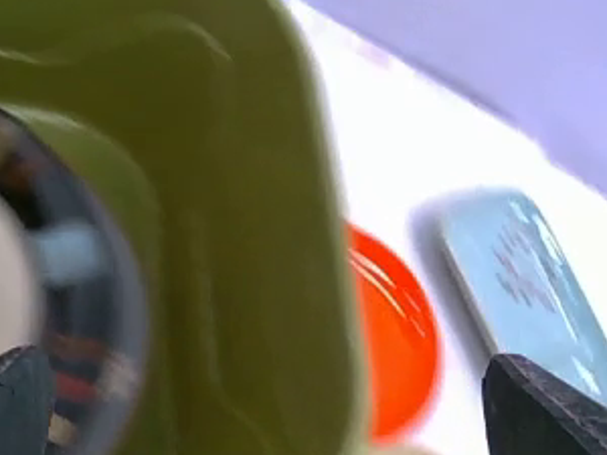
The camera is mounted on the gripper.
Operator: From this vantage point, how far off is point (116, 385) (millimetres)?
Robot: 354
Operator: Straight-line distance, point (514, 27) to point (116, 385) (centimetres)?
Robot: 46.4
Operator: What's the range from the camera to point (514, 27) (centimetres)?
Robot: 66.1
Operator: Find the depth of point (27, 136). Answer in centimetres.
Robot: 36.5
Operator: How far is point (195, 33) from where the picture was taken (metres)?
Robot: 0.388
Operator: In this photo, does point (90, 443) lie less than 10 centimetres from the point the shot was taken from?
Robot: No.
